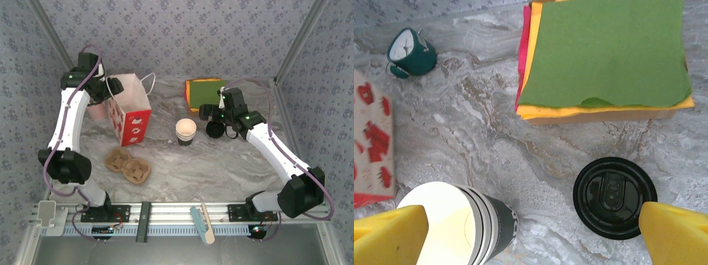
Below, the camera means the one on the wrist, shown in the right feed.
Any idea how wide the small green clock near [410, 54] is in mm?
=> 95
